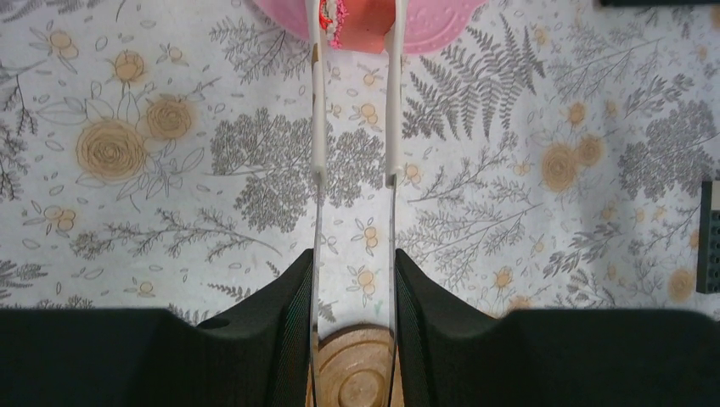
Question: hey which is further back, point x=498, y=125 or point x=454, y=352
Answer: point x=498, y=125

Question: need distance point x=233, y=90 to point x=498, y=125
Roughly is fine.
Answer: 9 in

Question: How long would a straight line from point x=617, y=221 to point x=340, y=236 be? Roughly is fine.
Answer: 12 in

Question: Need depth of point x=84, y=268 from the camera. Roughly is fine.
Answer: 9 in

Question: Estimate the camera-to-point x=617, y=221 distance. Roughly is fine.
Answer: 15 in

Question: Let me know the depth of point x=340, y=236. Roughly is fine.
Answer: 11 in

